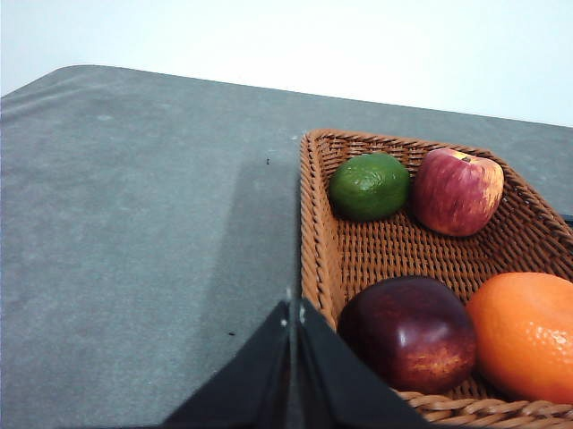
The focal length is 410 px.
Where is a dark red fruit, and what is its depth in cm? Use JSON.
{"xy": [408, 332], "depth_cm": 19.0}
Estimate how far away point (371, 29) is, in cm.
65.2
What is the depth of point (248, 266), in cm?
31.3
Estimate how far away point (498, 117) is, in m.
0.74
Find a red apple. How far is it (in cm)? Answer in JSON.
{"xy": [457, 190], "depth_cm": 32.4}
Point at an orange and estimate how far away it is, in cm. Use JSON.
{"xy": [525, 332], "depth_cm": 20.5}
